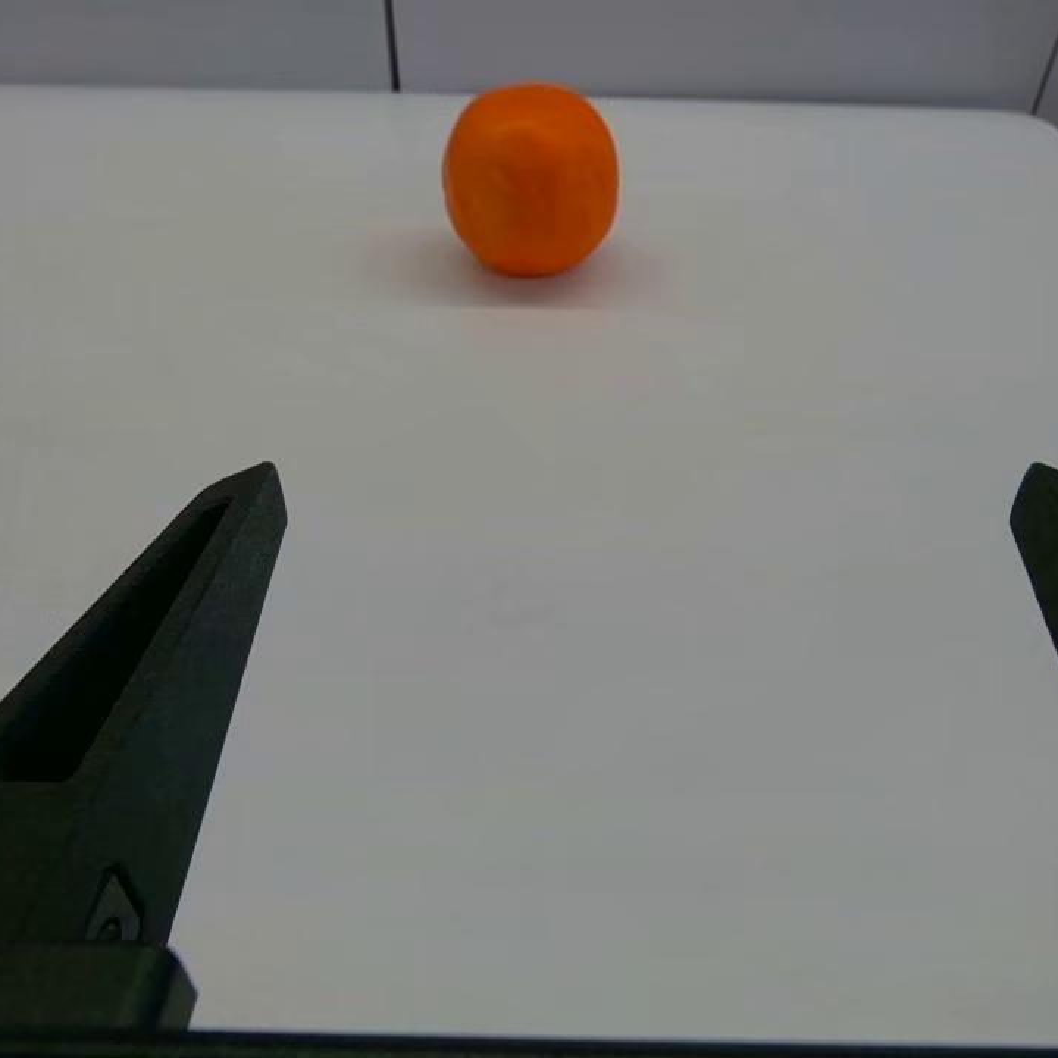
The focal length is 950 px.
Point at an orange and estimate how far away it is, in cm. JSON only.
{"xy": [529, 181], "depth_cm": 36.6}
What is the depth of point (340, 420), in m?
0.339
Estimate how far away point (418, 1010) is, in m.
0.188
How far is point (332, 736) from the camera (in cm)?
23.8
